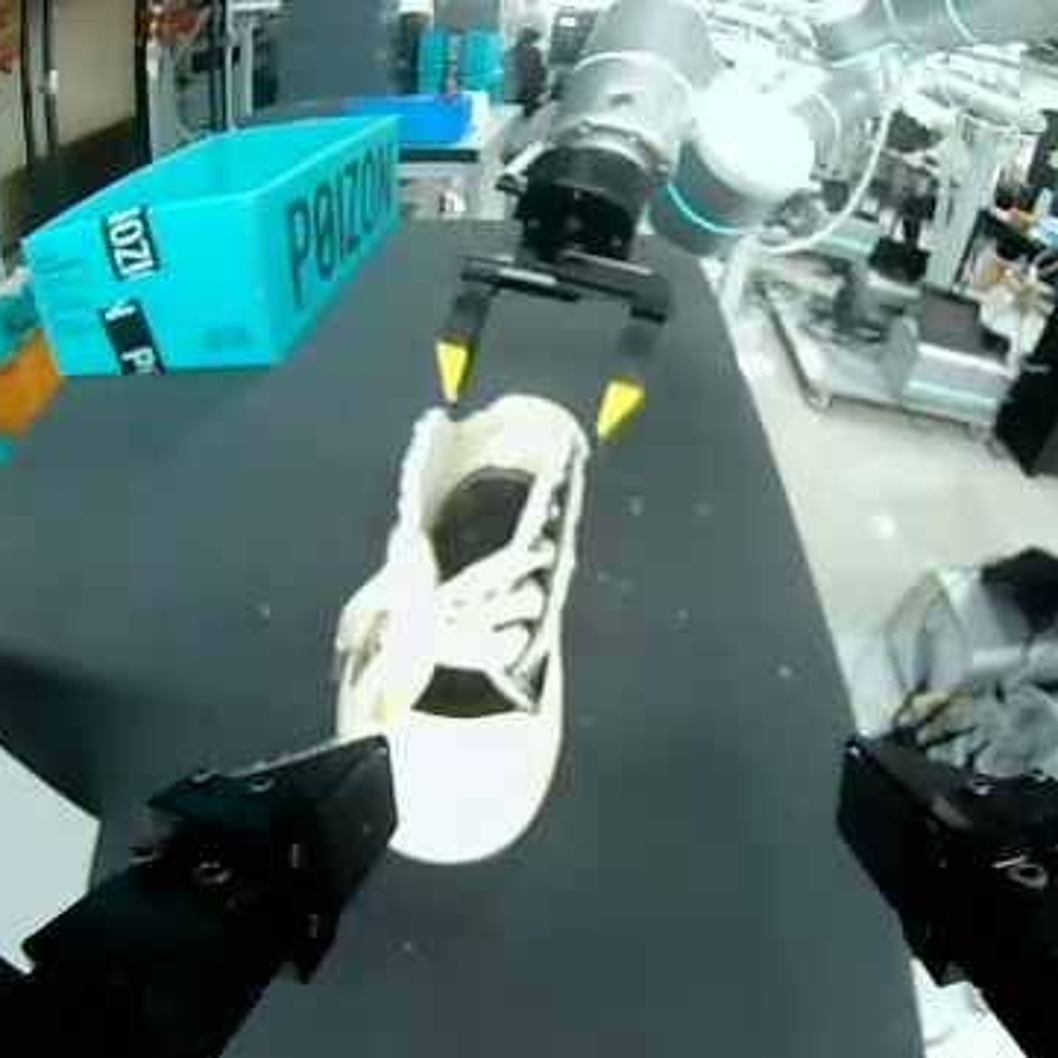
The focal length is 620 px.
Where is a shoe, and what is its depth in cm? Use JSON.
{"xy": [452, 675], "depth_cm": 22.8}
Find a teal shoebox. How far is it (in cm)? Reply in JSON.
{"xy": [209, 253], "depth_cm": 37.2}
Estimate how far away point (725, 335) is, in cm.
61.1
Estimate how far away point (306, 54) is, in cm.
137.9
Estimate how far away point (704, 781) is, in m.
0.28
